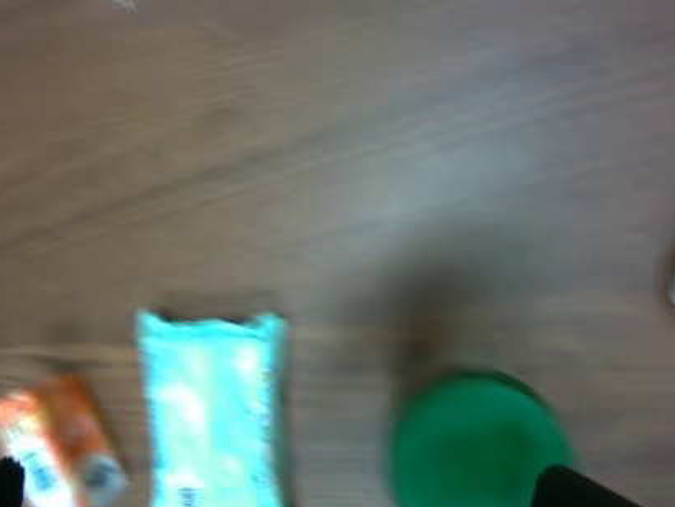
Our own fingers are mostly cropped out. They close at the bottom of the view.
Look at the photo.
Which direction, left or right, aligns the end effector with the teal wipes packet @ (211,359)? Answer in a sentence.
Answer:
That's left.
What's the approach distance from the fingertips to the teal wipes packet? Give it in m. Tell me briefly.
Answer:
0.163 m forward.
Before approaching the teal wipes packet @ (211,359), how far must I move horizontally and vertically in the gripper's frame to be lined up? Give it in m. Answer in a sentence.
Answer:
Go 0.035 m left and 0.073 m down.
